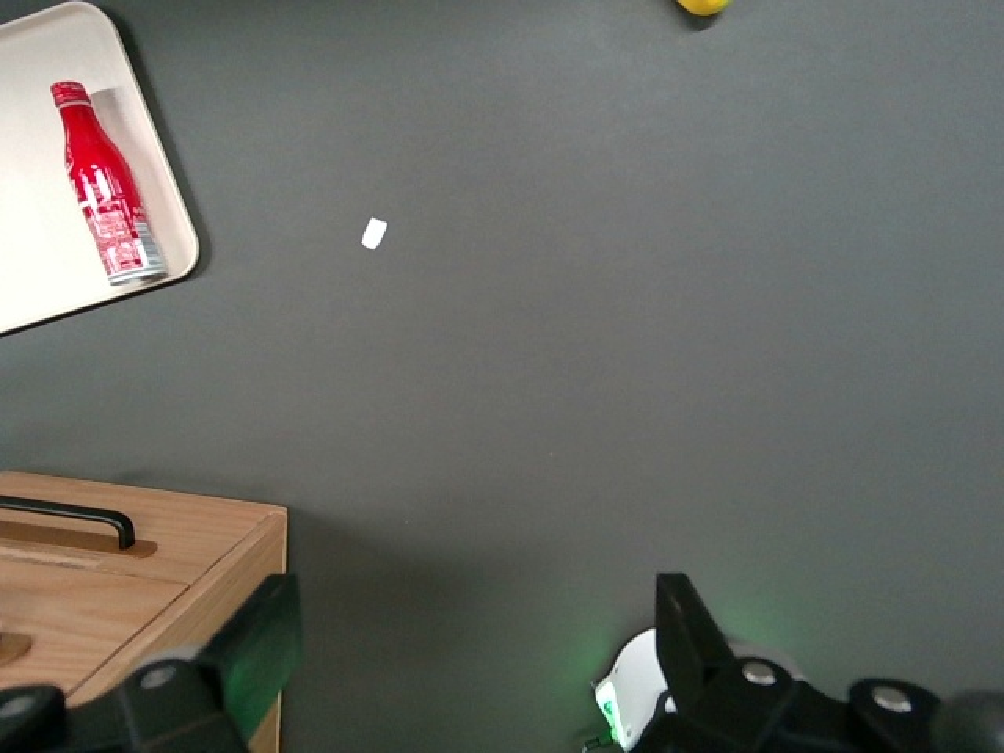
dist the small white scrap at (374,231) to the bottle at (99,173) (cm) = 26.4
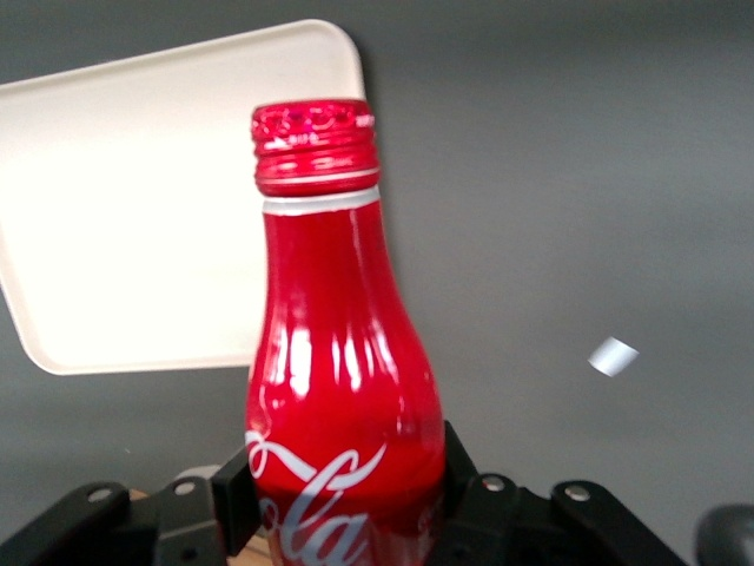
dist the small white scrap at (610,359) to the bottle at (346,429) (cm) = 33.2
